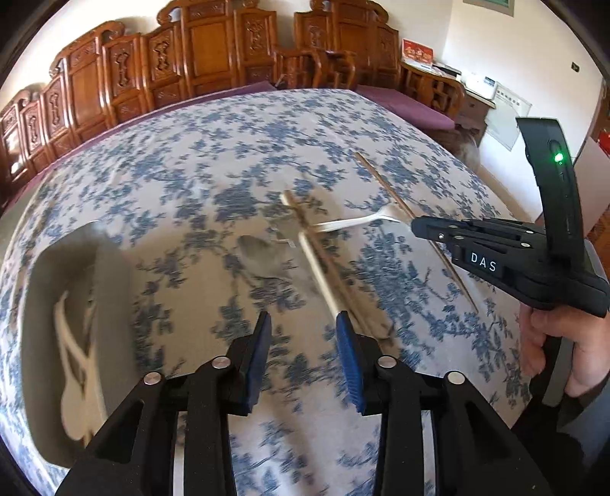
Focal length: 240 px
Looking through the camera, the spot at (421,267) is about 21cm away.
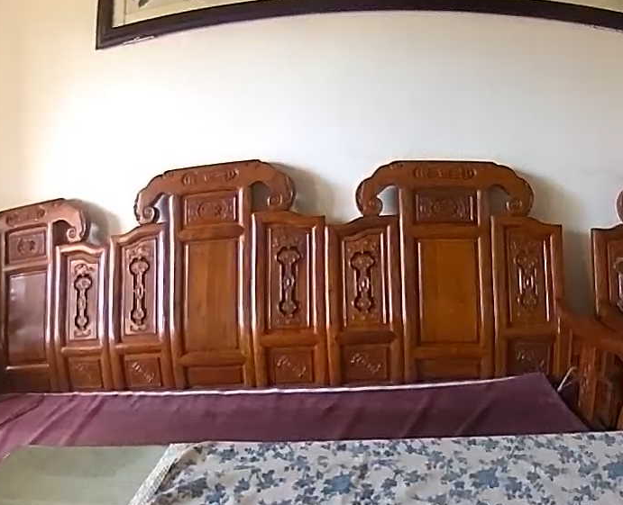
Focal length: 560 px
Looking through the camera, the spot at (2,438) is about 133cm away.
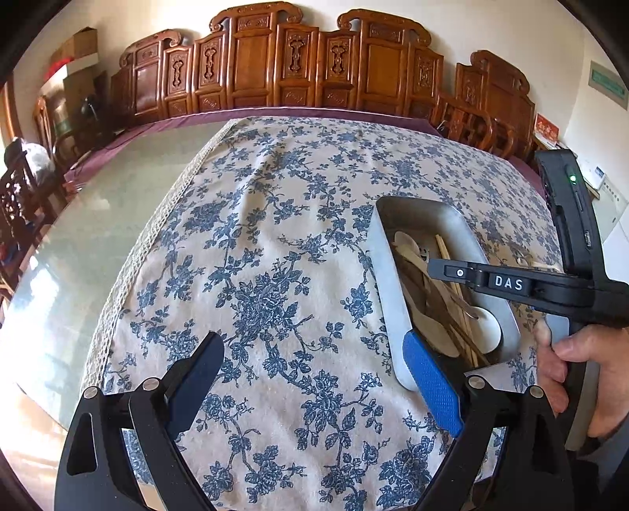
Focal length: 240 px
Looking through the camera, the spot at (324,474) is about 14cm away.
